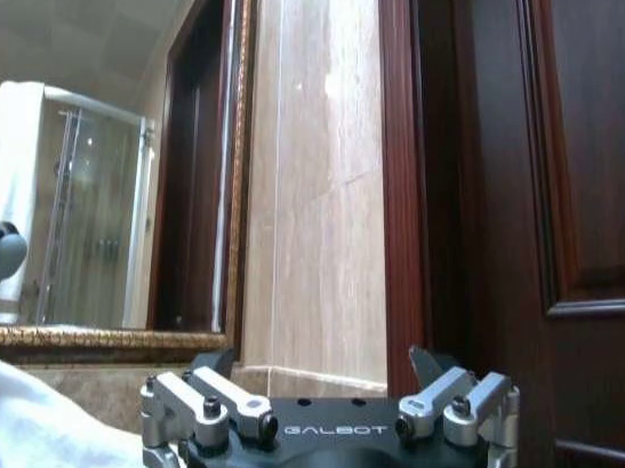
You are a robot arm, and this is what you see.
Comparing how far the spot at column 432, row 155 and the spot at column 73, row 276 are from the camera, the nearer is the spot at column 432, row 155.
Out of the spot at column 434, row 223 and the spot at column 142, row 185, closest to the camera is the spot at column 434, row 223.
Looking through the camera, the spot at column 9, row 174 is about 1.83 m away.
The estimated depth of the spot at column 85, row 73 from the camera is 2.30 m.
